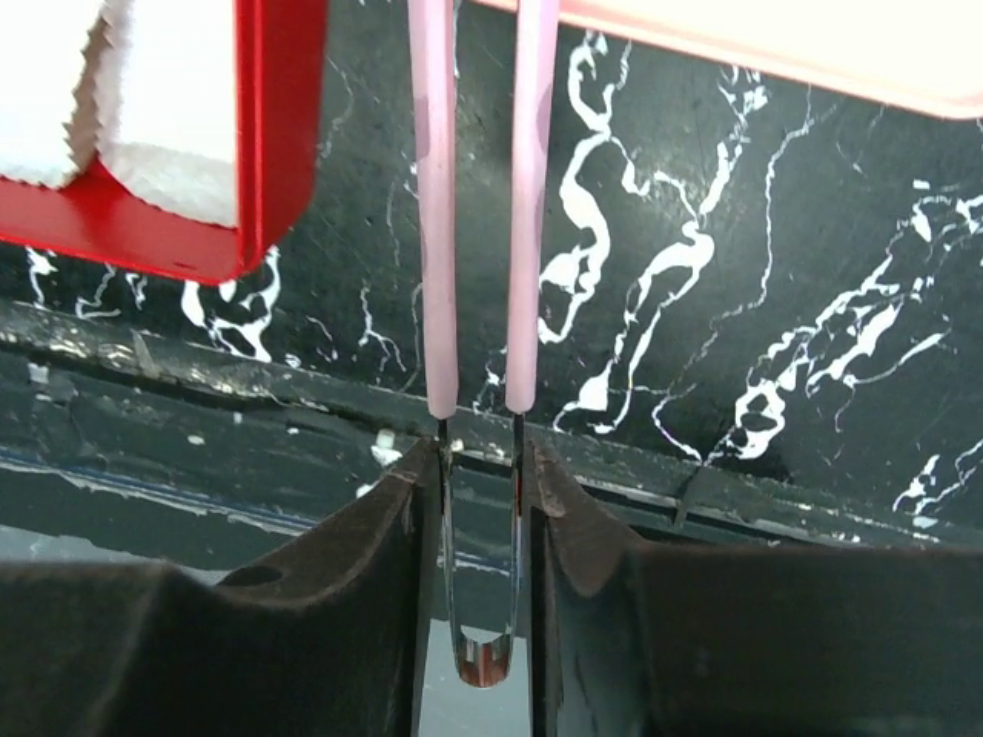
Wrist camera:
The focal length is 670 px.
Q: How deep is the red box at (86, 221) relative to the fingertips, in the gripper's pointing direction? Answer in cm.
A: 10.0 cm
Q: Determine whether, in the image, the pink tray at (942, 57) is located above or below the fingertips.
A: above
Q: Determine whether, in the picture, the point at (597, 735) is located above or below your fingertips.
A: below
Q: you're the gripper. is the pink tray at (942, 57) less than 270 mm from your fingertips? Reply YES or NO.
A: YES
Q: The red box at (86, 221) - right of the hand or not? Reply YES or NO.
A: NO
